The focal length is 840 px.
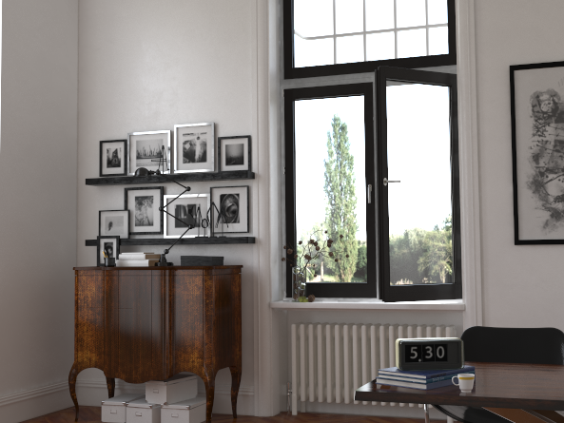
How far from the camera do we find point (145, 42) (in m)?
7.30

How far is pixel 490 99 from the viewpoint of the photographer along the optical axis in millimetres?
6221

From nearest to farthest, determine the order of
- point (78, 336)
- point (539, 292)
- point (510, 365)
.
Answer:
point (510, 365) < point (539, 292) < point (78, 336)

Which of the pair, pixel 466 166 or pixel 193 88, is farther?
pixel 193 88

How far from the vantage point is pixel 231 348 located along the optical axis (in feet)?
21.6

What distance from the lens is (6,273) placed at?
6.60 m

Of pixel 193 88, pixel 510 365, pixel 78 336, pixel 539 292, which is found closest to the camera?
pixel 510 365

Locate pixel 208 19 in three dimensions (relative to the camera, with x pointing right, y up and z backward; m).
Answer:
(-0.62, 1.62, -7.09)

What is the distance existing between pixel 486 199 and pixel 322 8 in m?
2.16

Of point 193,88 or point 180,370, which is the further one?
point 193,88

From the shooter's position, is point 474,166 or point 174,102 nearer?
point 474,166

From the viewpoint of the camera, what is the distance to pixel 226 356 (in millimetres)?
6505

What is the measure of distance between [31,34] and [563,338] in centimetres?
481

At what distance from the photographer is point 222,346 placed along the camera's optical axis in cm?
643

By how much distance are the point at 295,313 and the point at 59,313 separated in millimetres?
2000

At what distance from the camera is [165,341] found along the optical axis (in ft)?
20.8

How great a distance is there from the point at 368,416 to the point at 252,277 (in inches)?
56.6

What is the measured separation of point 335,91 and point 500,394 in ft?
13.5

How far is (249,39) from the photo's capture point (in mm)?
6949

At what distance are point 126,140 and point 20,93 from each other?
3.19 ft

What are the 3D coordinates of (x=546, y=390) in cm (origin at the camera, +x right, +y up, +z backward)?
(104, -70, -330)

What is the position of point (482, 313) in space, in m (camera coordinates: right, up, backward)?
(1.47, -0.75, -6.18)

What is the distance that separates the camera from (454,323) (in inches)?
261
